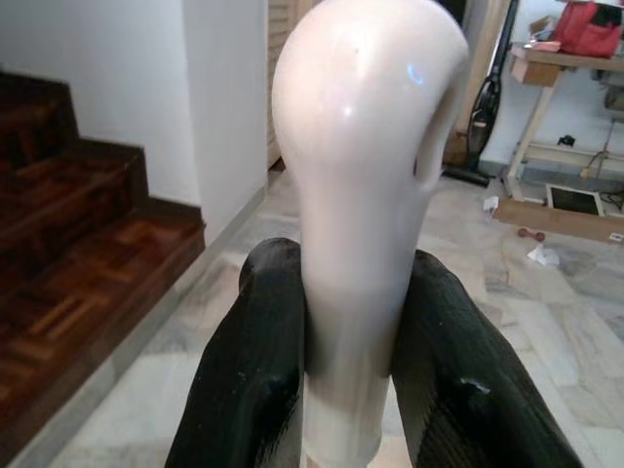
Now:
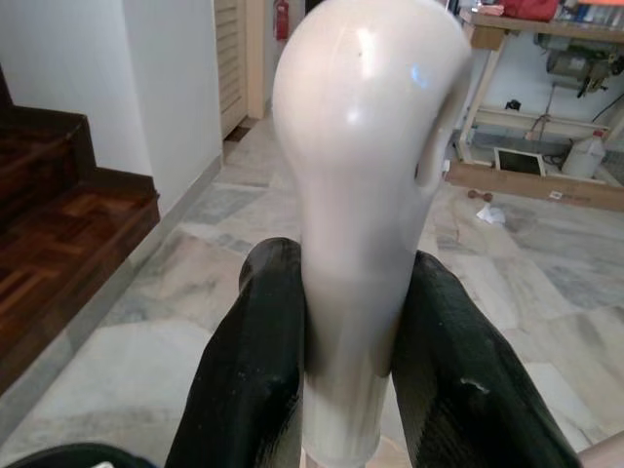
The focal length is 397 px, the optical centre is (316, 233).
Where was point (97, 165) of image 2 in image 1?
[150, 194]
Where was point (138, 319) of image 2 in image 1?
[179, 349]
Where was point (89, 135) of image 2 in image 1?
[144, 165]
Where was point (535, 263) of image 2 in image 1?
[595, 312]
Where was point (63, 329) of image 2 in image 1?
[109, 356]
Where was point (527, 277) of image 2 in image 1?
[587, 327]
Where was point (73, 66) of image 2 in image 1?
[136, 102]
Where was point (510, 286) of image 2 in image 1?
[567, 336]
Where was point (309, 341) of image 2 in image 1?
on the gripper
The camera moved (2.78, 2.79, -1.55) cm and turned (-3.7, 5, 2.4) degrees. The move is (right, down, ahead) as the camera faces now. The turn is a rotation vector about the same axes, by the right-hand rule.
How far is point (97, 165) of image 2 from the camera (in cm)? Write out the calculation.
In image 1: (150, 194)
Lens distortion: small
Corrected for the turn = (150, 194) rotated by (3.7, -5, -2.4) degrees = (104, 174)
Parallax in y = 174 - 165 = 9 px, too small to triangulate
Estimated depth ~ 112.1 cm
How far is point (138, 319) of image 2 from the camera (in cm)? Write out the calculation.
In image 1: (179, 349)
Lens distortion: small
Corrected for the turn = (179, 349) rotated by (3.7, -5, -2.4) degrees = (146, 332)
Parallax in y = 332 - 319 = 13 px
Pixels from centre = 332 - 233 = 99 px
Depth = (focal length * move down - pixels from centre * move ahead) / parallax = (397 * 2.79 - 99 * (-1.55)) / 13 = (1107.63 - (-153.45)) / 13 = 1261.08 / 13 = 97.0 cm
